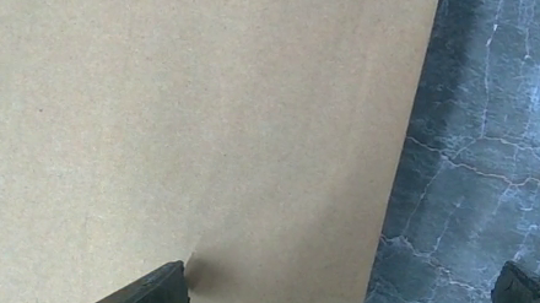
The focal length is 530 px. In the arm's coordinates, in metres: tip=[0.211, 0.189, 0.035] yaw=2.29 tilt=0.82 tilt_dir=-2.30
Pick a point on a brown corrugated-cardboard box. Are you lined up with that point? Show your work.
Brown corrugated-cardboard box: pixel (133, 82)
Going straight down, the gripper lands at: (340, 272)
Gap right in the image: about -0.057 m
Gap up in the image: about 0.053 m
Image right, in the arm's axes = (cos(yaw), sin(yaw)) = (cos(2.29), sin(2.29)) = (-0.659, 0.752)
Image up, in the arm's axes = (-sin(yaw), cos(yaw)) = (-0.752, -0.659)
Move = gap right * image right + gap up * image up = -0.057 * (-0.659, 0.752) + 0.053 * (-0.752, -0.659) = (-0.002, -0.078) m
Target = tip + move = (0.211, 0.189) + (-0.002, -0.078) = (0.209, 0.111) m
Length of the move = sqrt((-0.002)^2 + (-0.078)^2) = 0.078 m
Lined up (within 0.02 m)? 0.078 >= 0.02, so no
